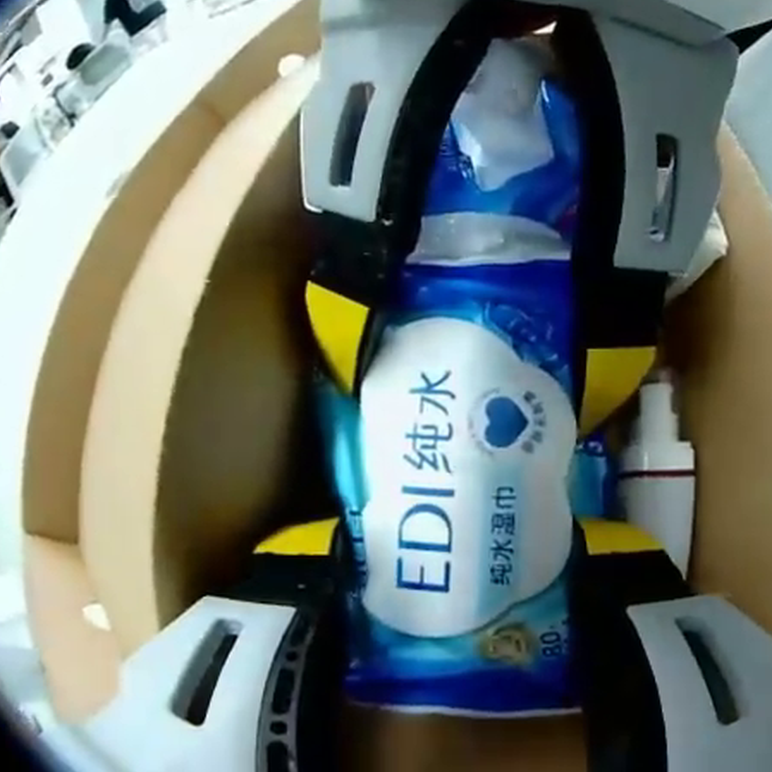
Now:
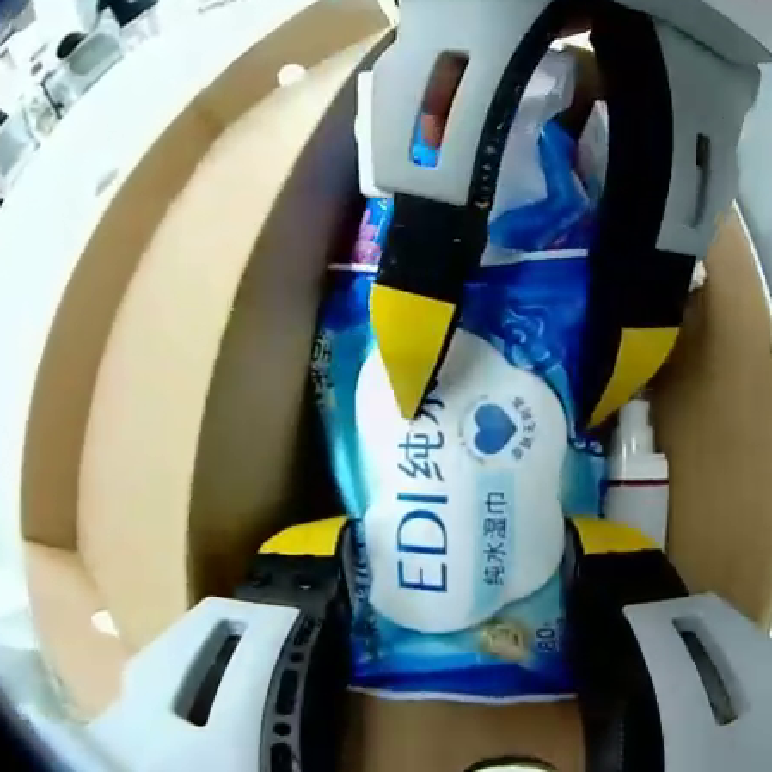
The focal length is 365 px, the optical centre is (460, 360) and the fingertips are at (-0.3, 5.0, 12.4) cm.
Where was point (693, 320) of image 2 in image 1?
[717, 294]
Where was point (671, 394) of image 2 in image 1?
[697, 376]
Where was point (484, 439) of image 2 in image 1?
[494, 432]
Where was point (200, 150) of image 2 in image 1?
[204, 143]
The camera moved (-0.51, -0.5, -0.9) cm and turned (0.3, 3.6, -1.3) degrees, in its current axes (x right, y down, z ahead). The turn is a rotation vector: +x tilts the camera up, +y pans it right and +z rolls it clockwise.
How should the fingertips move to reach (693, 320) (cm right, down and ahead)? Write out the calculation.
In image 1: (717, 294)
Lens distortion: too large to triangulate
Depth by eye ≈ 13.0 cm
Right of the camera ≈ 9.8 cm
Down from the camera ≈ -1.7 cm
Offset = (right, down, depth) − fingertips = (9.8, -1.7, 13.0) − (-0.3, 5.0, 12.4) = (10.1, -6.7, 0.6) cm
Between the fingers? no
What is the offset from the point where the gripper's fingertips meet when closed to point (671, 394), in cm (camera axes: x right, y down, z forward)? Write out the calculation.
In image 1: (697, 376)
Lens distortion: noticeable, but triangulation still works here
Without the rotation = (697, 376) rotated by (-0.3, -3.6, 1.3) degrees = (665, 382)
Parallax in y = 382 − 394 = -12 px
Pixels from centre = 382 − 360 = 22 px
Depth = (focal length × move down − pixels from centre × move ahead) / parallax = (365 × (-0.5) − 22 × (-0.9)) / (-12) = (-182.5 − (-19.8)) / (-12) = -162.7 / (-12) = 13.6 cm
Right of the camera ≈ 9.0 cm
Down from the camera ≈ 1.4 cm
Offset = (right, down, depth) − fingertips = (9.0, 1.4, 13.6) − (-0.3, 5.0, 12.4) = (9.3, -3.6, 1.2) cm
Between the fingers? no
